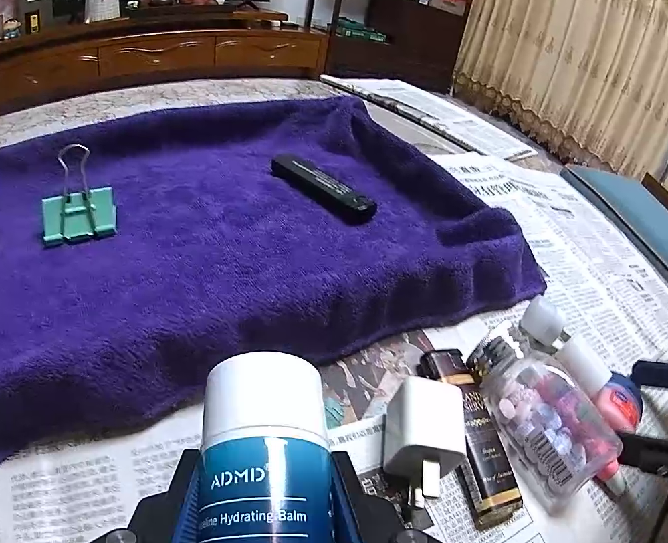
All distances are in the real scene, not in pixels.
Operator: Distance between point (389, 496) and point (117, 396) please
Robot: 103mm
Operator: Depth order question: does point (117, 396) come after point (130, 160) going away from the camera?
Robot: no
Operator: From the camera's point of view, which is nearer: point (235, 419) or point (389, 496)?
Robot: point (235, 419)
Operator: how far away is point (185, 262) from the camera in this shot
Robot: 197mm
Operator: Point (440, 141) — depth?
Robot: 451mm
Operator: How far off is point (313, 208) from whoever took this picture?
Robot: 257mm
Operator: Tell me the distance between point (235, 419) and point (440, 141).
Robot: 431mm
